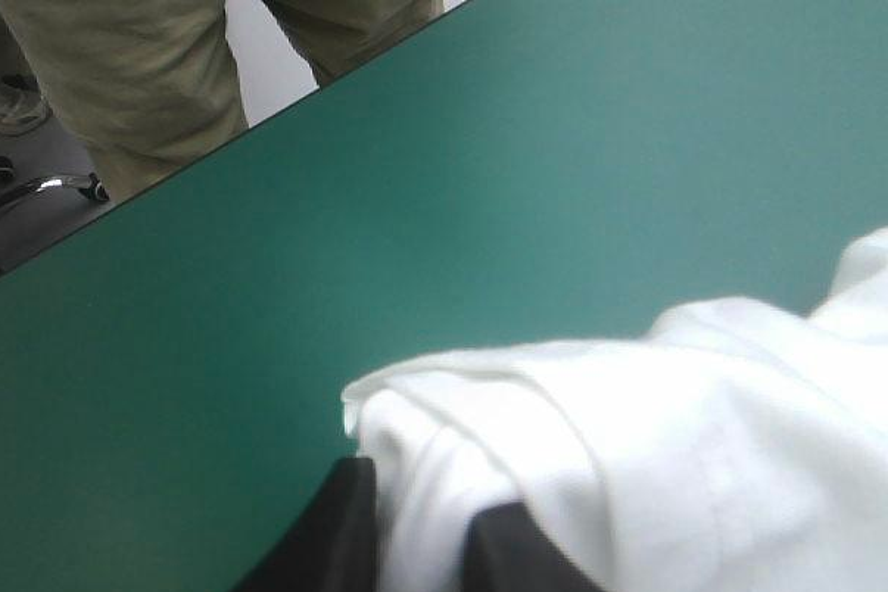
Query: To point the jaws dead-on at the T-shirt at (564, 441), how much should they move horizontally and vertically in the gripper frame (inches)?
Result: 0.8 inches right and 0.7 inches up
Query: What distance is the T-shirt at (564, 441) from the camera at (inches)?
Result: 4.2 inches
